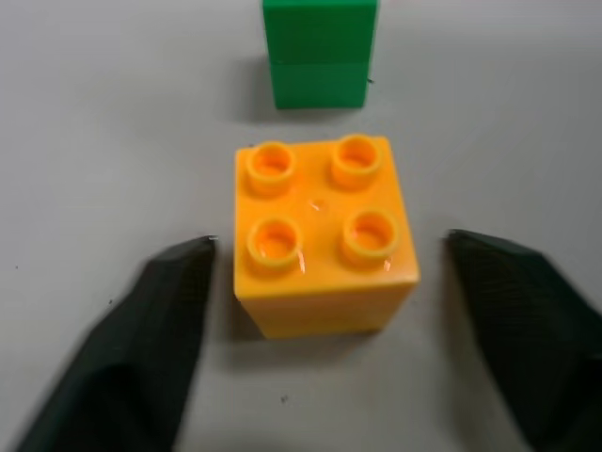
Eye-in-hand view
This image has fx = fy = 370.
Along the camera's viewing axis, the yellow-orange cube at <322, 234> is 7.5 cm out.
The camera's distance to the spot at <543, 255> comes out to 7.4 cm.
Along the camera's viewing axis, the spot at <286, 69> is 11.3 cm out.
